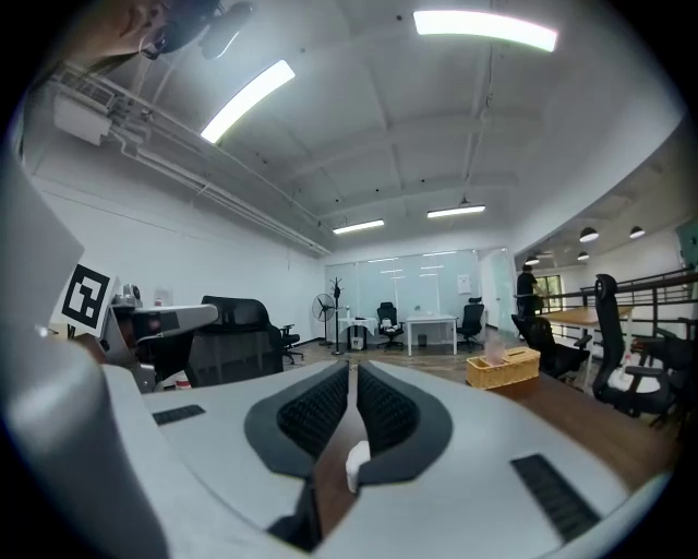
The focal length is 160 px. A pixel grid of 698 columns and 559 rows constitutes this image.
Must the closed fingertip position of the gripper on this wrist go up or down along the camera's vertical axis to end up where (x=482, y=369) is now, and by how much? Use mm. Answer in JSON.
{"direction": "down", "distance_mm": 254}

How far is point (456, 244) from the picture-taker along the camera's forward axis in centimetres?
368.9

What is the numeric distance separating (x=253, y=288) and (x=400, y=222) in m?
3.97

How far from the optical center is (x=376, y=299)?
429.1cm

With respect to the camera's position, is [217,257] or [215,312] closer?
[215,312]

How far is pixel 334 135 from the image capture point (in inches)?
84.13

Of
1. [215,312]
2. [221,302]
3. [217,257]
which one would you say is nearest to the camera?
[215,312]

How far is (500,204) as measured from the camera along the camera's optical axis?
3.29m

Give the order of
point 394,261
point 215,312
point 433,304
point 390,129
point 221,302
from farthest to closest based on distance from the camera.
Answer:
point 394,261, point 433,304, point 390,129, point 221,302, point 215,312

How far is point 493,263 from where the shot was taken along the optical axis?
3.73 meters

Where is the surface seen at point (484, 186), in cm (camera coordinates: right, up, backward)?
(275.6, 196.5, -262.2)

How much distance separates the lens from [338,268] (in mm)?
4875

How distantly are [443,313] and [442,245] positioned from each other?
1706 millimetres

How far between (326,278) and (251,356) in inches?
170.33

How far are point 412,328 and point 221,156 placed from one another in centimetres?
512.4

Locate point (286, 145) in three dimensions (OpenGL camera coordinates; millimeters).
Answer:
(-1123, 2261, -2209)

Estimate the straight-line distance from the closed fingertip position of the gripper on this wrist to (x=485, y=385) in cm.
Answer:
65.1

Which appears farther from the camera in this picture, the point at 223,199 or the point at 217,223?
the point at 217,223

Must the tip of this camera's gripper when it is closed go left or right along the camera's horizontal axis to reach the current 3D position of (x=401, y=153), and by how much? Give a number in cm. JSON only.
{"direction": "right", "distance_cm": 87.5}

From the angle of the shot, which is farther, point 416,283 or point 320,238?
point 320,238

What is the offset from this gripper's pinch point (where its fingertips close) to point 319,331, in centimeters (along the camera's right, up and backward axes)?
(-97.9, -143.8, -450.7)

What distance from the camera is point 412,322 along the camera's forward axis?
3094mm

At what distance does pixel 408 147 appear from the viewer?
2.31 meters

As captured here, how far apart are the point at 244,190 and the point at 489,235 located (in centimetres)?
560.2

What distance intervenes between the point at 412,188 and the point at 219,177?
3786mm

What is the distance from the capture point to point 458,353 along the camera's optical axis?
2.70m

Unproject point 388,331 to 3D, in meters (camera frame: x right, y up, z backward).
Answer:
(0.820, -1.176, -3.638)
